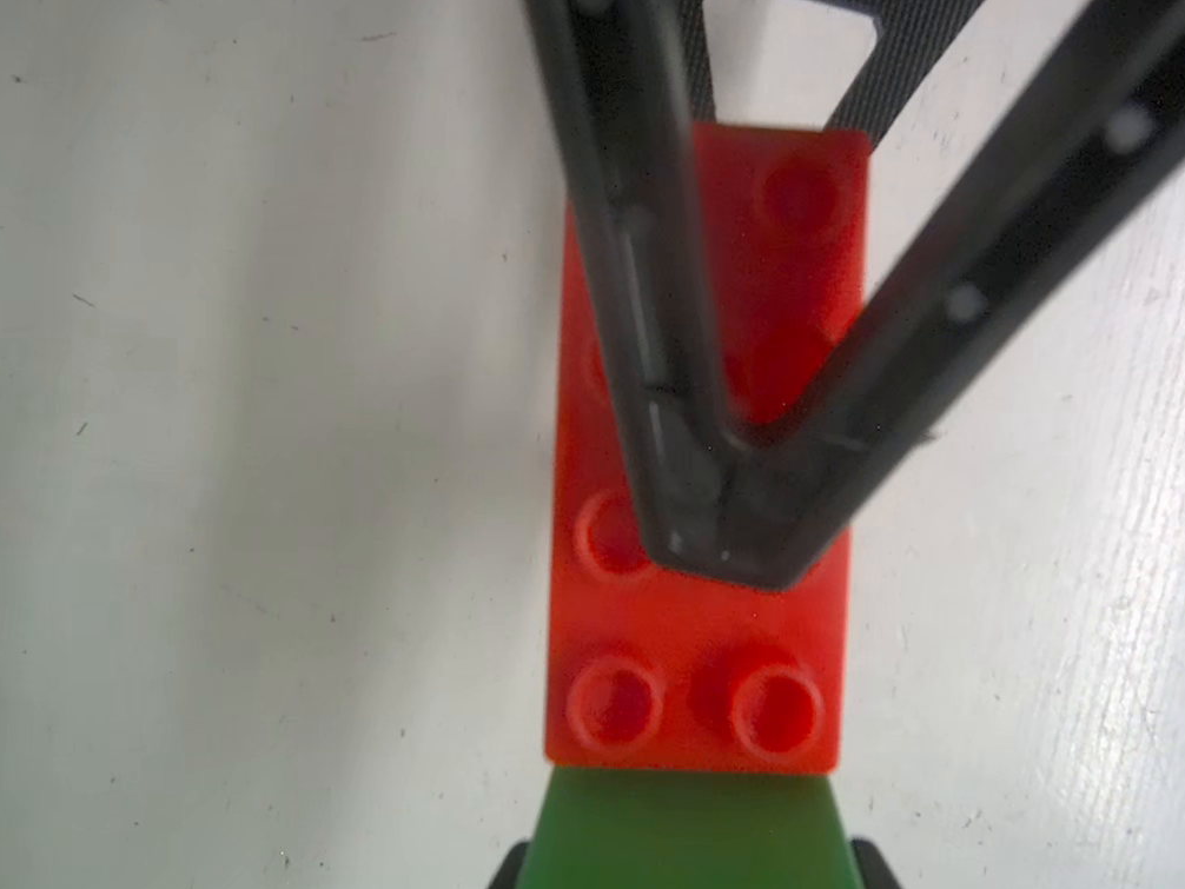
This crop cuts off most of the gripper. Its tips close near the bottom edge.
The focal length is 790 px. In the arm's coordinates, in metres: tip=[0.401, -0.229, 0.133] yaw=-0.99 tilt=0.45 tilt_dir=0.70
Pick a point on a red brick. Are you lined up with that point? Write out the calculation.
Red brick: pixel (700, 664)
Going straight down, the gripper lands at: (701, 879)
Gap right in the image ≈ 0.001 m
Gap up in the image ≈ 0.027 m
Image right, in the arm's axes = (cos(yaw), sin(yaw)) = (cos(-0.99), sin(-0.99)) = (0.549, -0.836)
Image up, in the arm's axes = (-sin(yaw), cos(yaw)) = (0.836, 0.549)
Move = gap right · image right + gap up · image up = 0.001 · (0.549, -0.836) + 0.027 · (0.836, 0.549) = (0.023, 0.014) m
Target = tip + move = (0.401, -0.229) + (0.023, 0.014) = (0.424, -0.215) m
Length of the move = √(0.023² + 0.014²) = 0.027 m
Lined up (within 0.02 m)? 0.027 ≥ 0.02, so no
